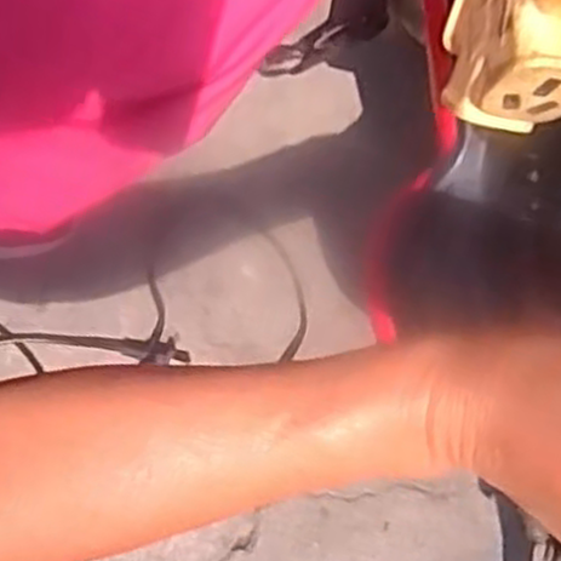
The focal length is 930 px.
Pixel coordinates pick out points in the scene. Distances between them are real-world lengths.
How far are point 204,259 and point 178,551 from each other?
245mm

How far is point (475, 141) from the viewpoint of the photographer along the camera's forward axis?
0.56m

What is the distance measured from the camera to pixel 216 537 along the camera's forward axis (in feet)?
2.37

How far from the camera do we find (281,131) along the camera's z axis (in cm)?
83.0

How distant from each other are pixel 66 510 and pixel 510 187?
325 mm

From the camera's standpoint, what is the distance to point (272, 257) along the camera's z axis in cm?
79.4

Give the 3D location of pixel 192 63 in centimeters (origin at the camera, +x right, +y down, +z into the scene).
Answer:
(-4.6, -10.8, 48.8)

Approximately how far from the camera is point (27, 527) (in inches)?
13.59

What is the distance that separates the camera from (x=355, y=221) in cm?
80.2

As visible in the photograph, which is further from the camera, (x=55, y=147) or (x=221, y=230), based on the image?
(x=221, y=230)

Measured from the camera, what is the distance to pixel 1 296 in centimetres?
75.9

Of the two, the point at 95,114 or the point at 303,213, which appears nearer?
the point at 95,114

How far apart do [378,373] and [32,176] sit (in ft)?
0.97

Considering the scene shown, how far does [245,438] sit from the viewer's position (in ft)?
1.15

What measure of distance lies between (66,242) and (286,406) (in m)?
0.47

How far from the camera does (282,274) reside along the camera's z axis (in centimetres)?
79.2

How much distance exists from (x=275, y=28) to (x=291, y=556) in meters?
0.42

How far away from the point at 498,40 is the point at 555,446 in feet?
0.69

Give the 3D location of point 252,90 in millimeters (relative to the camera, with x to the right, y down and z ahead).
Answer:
(-26, -164, 844)

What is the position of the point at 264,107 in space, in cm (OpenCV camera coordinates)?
(-1.6, -14.9, 84.0)
